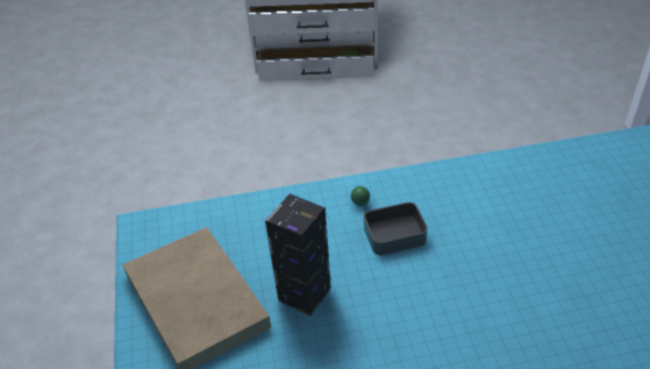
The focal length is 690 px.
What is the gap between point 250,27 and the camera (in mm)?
2822

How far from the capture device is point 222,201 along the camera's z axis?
55.88 inches

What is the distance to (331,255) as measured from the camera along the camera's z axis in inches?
51.08

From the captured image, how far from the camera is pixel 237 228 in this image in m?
1.362

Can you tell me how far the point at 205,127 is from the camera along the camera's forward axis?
2.720 m

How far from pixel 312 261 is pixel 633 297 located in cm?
57.8

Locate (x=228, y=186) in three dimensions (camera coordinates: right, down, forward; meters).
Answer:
(-0.341, 0.009, 2.465)

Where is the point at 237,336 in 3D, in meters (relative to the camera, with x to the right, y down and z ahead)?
(-0.145, 0.254, 1.147)

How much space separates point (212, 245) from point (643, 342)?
0.779 meters

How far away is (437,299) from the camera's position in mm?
1208

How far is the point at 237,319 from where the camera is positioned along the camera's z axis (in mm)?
1159

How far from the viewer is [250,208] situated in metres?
1.400

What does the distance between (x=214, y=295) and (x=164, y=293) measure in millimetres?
87

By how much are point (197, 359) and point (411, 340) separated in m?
0.355

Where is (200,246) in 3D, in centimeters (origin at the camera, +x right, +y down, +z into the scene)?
(-23.0, 11.5, 128.6)

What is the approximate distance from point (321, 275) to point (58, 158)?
69.34 inches

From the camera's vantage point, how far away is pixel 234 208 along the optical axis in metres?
1.403

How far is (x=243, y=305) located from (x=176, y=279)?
13.9 cm
